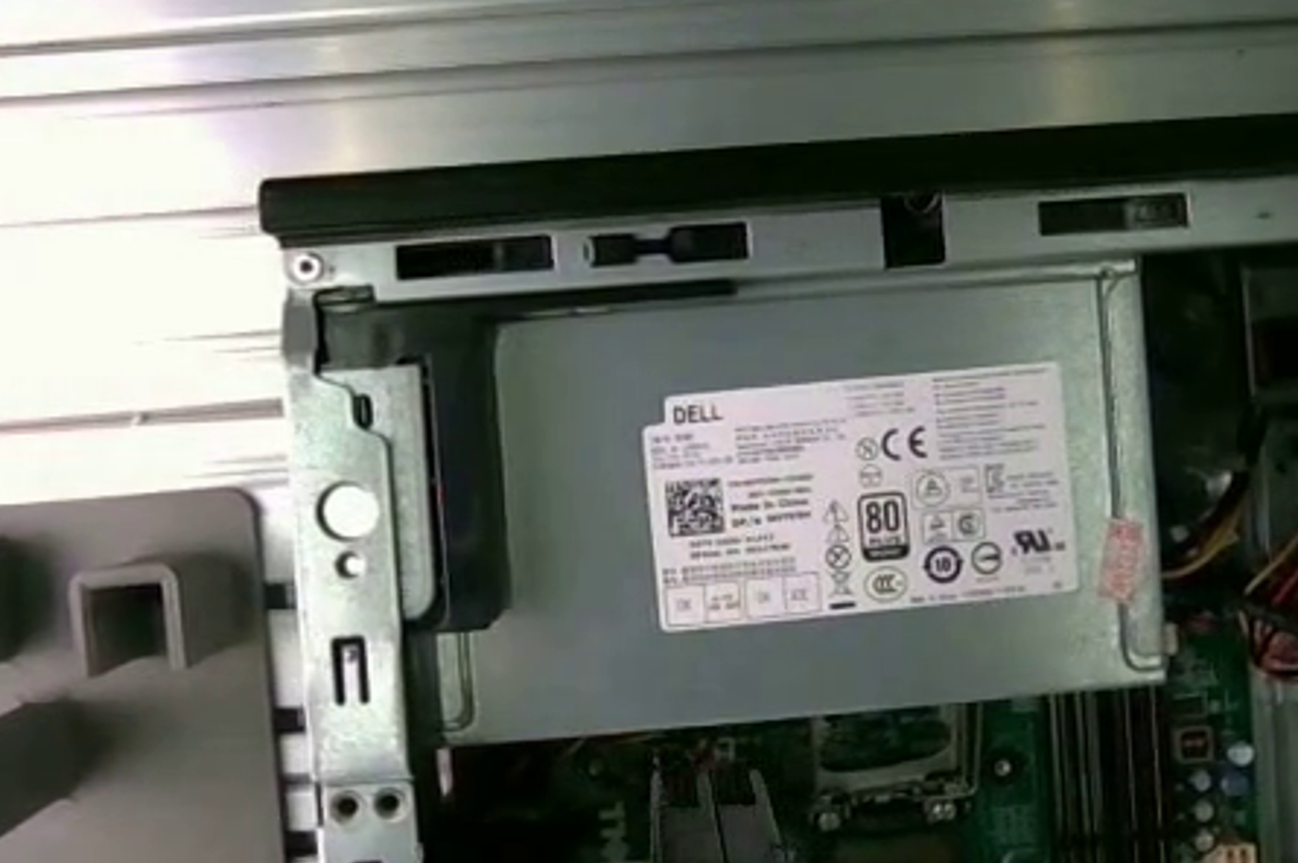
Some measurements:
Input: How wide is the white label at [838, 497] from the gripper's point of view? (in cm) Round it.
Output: 4 centimeters
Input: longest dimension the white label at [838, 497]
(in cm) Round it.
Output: 8 centimeters
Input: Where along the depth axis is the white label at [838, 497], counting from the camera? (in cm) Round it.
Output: 21 centimeters
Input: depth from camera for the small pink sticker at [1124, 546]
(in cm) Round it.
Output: 21 centimeters
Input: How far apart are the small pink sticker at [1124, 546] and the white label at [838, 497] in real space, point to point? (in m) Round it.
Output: 0.05 meters
